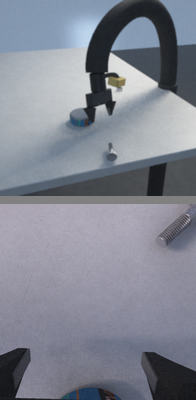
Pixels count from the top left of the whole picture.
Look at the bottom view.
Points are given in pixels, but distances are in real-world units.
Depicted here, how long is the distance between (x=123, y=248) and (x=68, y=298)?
0.223 ft

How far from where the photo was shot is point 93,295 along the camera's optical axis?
0.162 m

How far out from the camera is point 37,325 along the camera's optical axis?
0.155 metres

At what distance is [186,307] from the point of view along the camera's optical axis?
179mm

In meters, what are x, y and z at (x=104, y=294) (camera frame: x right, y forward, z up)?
(0.006, 0.164, 0.007)

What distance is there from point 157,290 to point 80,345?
9.0 centimetres

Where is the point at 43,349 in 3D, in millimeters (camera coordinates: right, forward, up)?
(-49, 157, -43)

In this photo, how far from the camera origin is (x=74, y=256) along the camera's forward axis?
15.8 centimetres

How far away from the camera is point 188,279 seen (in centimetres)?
17.7

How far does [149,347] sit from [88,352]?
0.194ft

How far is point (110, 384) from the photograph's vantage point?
0.558ft

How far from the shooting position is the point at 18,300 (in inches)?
5.97

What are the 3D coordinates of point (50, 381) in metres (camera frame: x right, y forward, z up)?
(-0.043, 0.160, -0.073)

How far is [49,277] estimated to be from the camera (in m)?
0.155

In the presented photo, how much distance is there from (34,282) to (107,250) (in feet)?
0.238

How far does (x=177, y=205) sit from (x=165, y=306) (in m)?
0.096

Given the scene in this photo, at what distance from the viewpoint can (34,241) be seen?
15.1 centimetres

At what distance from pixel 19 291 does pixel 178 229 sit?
14.6 cm
